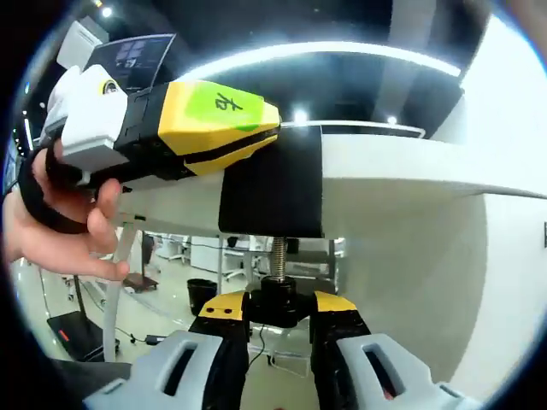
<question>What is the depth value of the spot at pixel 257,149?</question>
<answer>8.4 cm</answer>
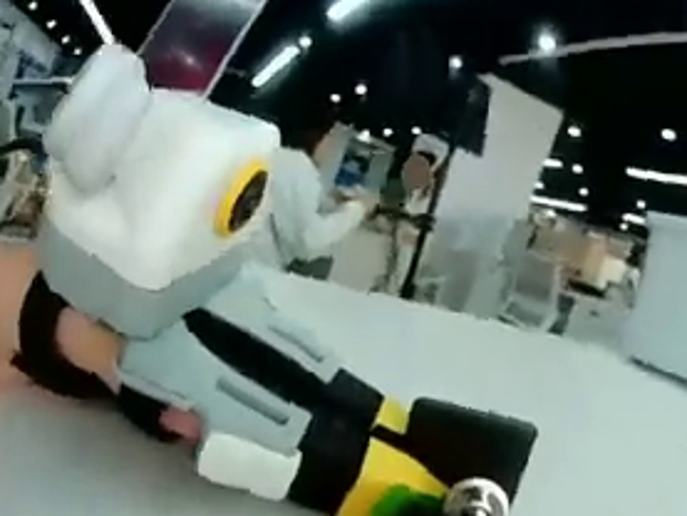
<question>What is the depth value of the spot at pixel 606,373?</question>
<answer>64.2 cm</answer>
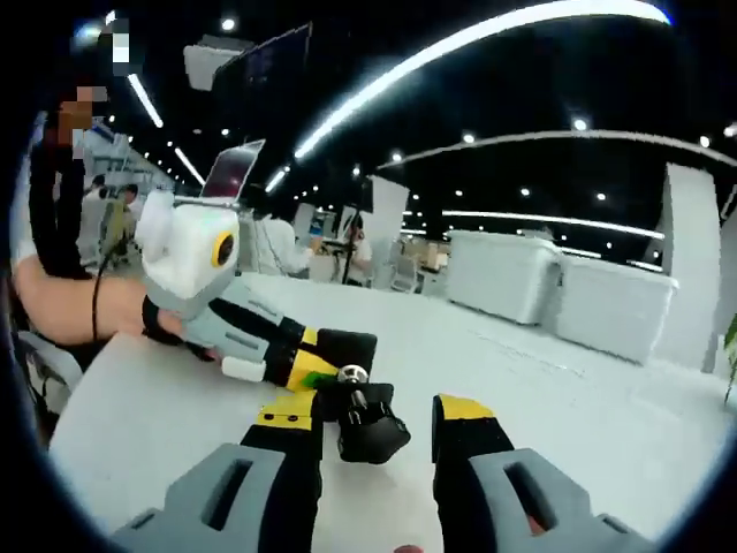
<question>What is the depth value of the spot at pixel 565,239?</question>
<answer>414.8 cm</answer>
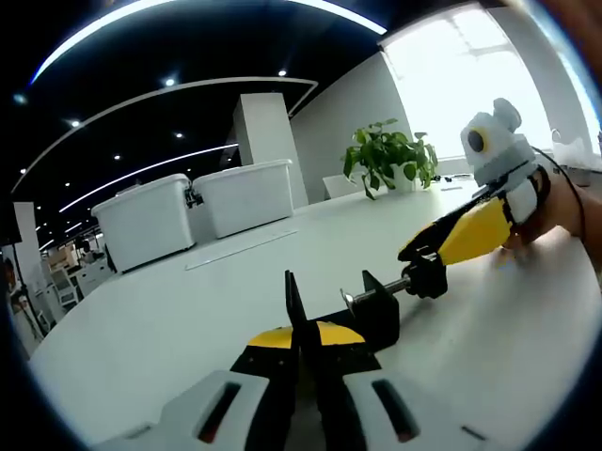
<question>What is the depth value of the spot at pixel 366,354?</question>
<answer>6.9 cm</answer>
